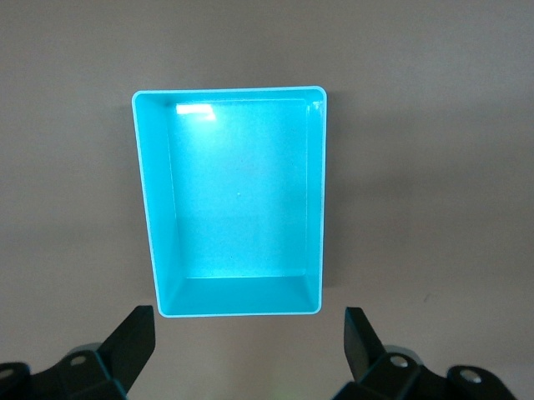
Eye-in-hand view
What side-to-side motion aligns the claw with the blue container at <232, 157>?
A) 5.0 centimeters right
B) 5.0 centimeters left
B) 5.0 centimeters left
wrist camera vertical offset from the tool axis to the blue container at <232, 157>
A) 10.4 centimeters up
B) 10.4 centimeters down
A) 10.4 centimeters up
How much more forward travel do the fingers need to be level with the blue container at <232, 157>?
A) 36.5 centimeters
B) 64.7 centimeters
A) 36.5 centimeters
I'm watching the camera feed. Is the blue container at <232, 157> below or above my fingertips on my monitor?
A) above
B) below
A) above
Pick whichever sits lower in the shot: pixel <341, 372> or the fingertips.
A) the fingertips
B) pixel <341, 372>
B) pixel <341, 372>
